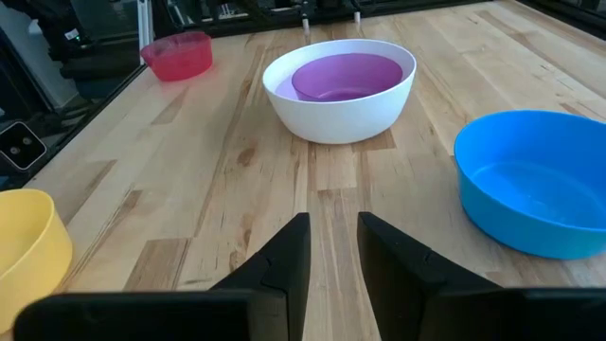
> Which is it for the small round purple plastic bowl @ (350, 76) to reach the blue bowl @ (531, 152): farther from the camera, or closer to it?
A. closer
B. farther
A
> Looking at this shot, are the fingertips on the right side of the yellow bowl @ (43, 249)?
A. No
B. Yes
B
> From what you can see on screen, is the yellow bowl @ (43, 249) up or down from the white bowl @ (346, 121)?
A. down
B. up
A
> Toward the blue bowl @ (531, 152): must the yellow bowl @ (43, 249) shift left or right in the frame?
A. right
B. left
A
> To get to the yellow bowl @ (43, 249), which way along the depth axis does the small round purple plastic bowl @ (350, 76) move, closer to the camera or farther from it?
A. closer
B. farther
A
